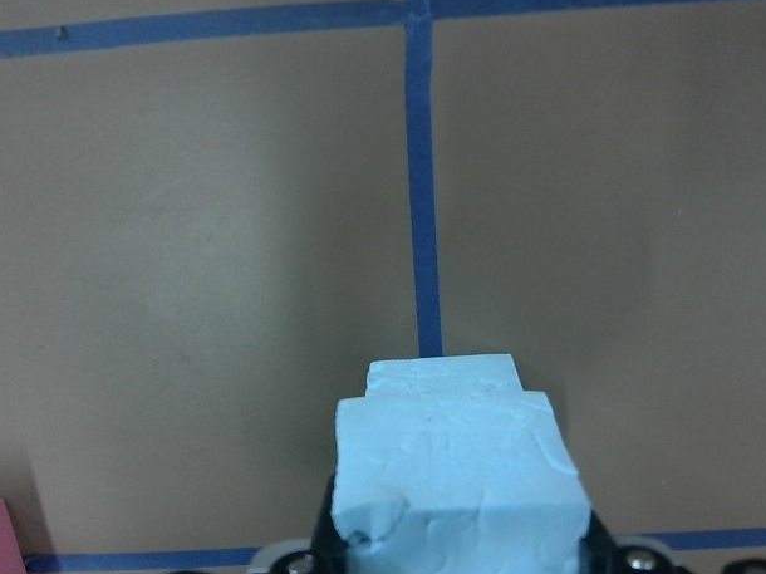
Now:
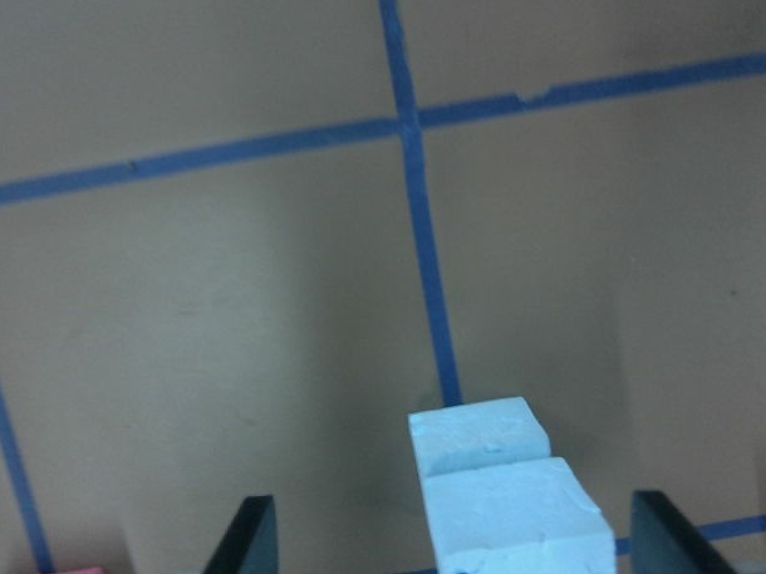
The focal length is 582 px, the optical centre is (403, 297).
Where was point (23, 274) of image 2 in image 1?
out of view
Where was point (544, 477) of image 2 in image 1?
moved
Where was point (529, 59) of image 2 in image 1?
out of view
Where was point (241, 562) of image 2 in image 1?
on the gripper
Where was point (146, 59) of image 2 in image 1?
out of view
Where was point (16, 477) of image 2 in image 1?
out of view
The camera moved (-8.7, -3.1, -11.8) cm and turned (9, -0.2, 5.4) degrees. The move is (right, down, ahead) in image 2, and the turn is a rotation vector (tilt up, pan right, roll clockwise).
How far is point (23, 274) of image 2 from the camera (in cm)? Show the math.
Same point in image 1: out of view, so can't triangulate
Depth: about 29.9 cm
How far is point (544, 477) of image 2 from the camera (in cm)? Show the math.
Same point in image 1: it moved, so can't triangulate
Depth: about 23.9 cm
